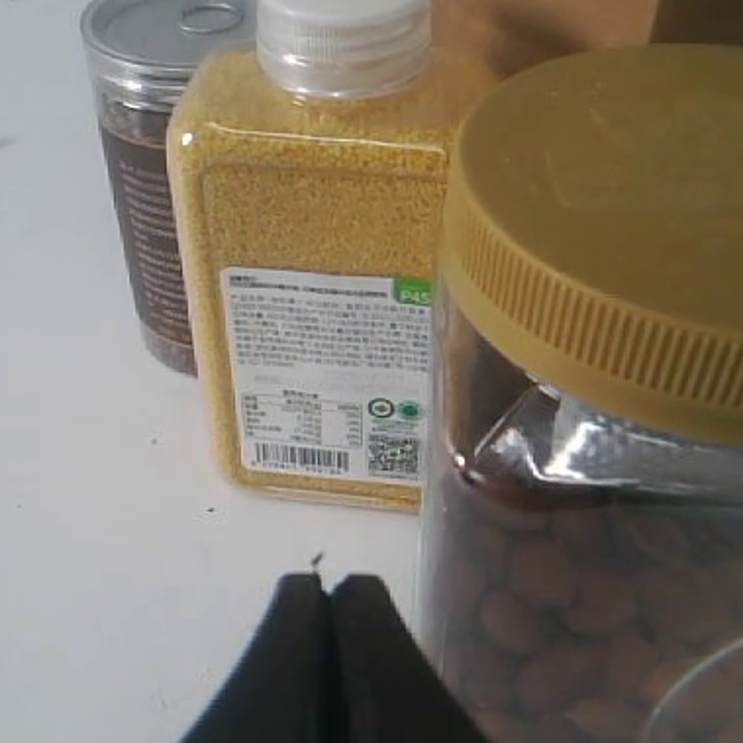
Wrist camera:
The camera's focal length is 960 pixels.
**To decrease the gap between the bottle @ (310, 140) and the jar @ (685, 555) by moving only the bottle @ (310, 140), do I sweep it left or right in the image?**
right

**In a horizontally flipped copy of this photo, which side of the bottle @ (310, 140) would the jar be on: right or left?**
left

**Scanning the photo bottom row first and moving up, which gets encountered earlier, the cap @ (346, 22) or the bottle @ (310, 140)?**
the bottle

